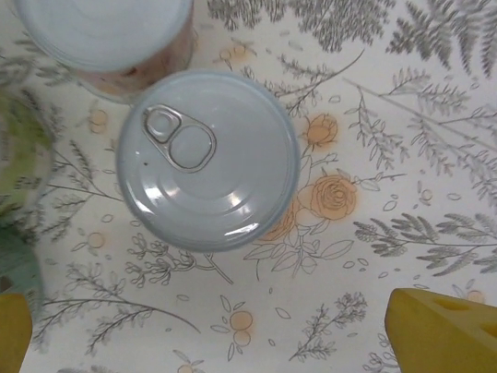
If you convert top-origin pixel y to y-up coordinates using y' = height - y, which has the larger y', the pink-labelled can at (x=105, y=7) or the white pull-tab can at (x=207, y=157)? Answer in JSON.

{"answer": "the pink-labelled can"}

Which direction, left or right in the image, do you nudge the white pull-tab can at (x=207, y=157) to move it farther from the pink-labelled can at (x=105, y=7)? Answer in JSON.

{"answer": "right"}

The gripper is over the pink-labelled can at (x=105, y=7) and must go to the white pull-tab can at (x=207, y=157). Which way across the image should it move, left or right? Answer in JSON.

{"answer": "right"}

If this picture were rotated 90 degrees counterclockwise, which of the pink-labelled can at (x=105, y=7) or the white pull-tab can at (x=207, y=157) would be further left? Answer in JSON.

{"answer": "the pink-labelled can"}

